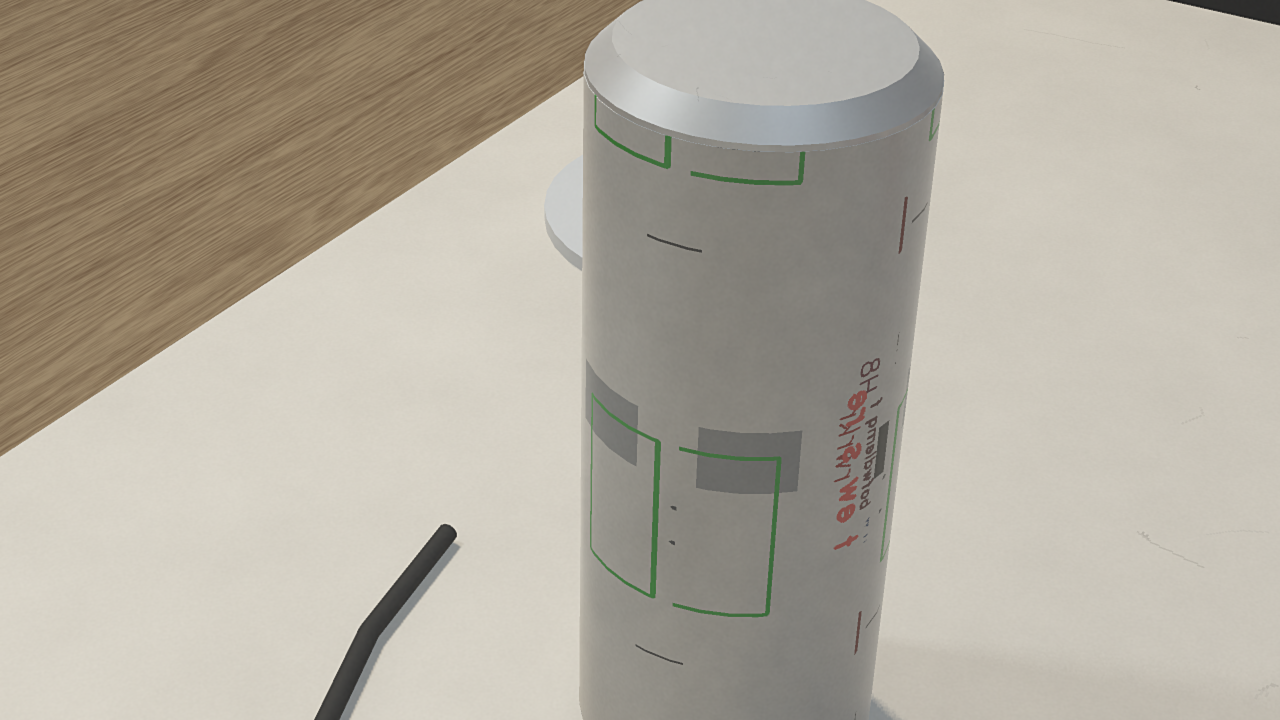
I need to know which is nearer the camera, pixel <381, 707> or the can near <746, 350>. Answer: the can near <746, 350>
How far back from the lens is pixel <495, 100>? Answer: approx. 215 cm
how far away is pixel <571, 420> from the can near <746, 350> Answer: approx. 16 cm
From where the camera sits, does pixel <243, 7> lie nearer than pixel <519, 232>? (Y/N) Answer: N
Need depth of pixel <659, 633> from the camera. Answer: approx. 31 cm
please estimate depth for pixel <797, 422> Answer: approx. 29 cm
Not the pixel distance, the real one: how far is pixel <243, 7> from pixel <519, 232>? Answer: approx. 195 cm
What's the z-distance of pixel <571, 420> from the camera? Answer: approx. 43 cm
